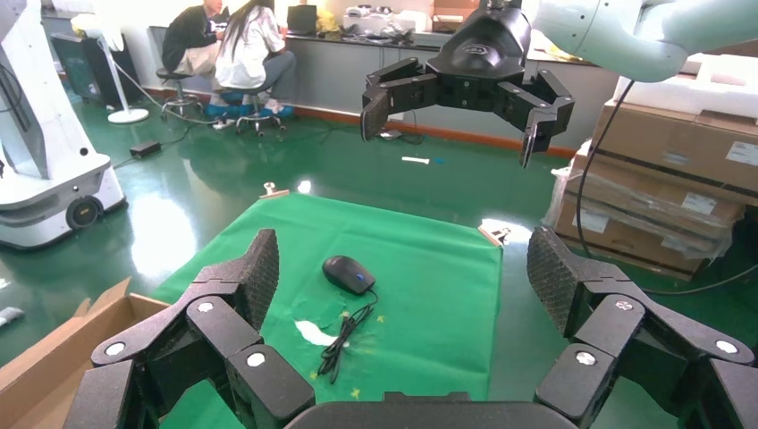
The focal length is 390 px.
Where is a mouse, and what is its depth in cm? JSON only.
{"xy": [349, 274], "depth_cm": 70.0}
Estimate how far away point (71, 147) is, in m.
1.762
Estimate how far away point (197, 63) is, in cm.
281.3
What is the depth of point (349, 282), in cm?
69.6
